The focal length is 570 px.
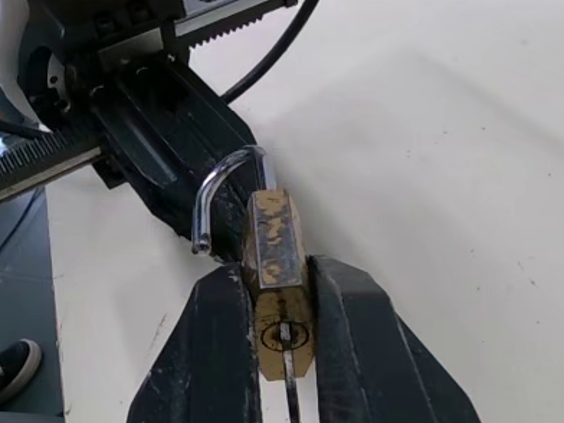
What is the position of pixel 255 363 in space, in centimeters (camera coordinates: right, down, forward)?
(-0.3, 1.9, 7.0)

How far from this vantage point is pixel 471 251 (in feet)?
0.690

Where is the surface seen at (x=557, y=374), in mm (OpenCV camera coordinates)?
(81, 48, 175)

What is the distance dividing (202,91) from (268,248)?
0.080 m

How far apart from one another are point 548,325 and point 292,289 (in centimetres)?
12.8

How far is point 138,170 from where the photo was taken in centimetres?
14.5

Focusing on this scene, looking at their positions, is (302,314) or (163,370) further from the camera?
(302,314)

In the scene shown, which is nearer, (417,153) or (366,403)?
(366,403)

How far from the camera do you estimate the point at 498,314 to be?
0.630 ft

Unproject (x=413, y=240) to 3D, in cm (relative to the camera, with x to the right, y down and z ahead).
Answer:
(4.9, 1.1, 21.9)

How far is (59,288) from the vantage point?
257 millimetres

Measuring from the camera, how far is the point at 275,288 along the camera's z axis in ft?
0.293

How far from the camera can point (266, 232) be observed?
3.87 inches

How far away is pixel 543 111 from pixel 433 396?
210mm

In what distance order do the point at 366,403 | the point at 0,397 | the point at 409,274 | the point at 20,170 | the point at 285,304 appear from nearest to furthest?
1. the point at 366,403
2. the point at 285,304
3. the point at 20,170
4. the point at 409,274
5. the point at 0,397

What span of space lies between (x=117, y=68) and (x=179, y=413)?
0.124m

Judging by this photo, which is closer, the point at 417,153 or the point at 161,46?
the point at 161,46

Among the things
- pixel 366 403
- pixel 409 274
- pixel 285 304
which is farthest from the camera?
pixel 409 274

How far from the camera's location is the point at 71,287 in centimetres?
25.6

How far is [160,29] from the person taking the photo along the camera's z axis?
0.163 m

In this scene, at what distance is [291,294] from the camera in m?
0.089

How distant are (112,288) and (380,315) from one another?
193 millimetres
